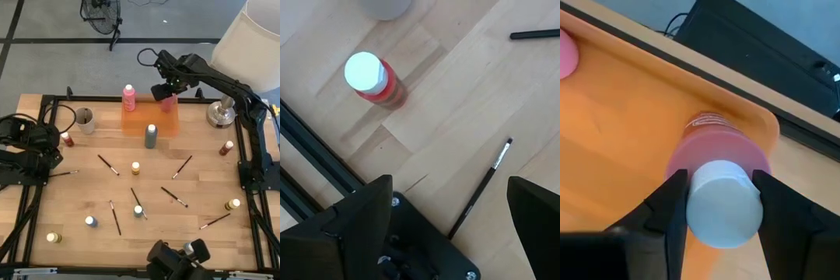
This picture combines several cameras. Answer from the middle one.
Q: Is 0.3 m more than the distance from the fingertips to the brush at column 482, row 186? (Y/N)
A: Y
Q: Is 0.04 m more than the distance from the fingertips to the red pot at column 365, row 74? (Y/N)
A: N
